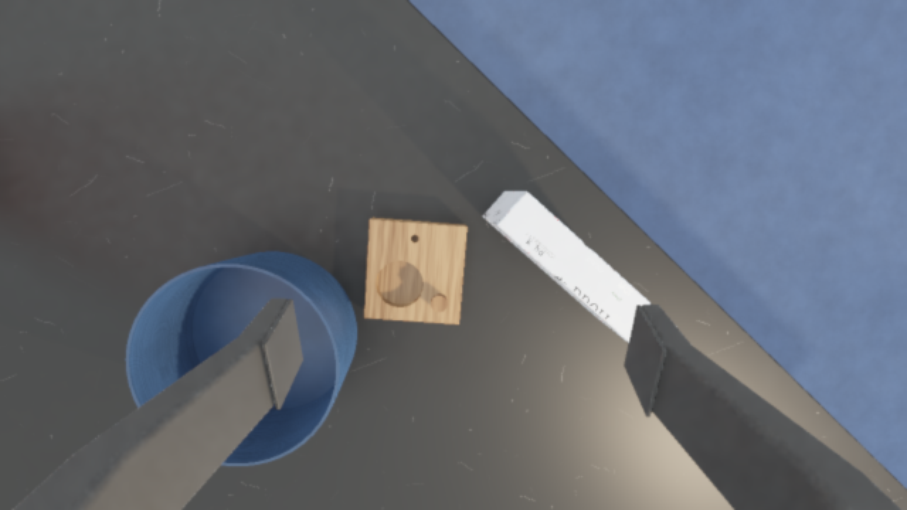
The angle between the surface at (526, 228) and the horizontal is 0°.
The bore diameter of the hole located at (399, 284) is 1.6 inches.
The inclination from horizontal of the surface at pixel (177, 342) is 88°.
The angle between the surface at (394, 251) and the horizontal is 0°.
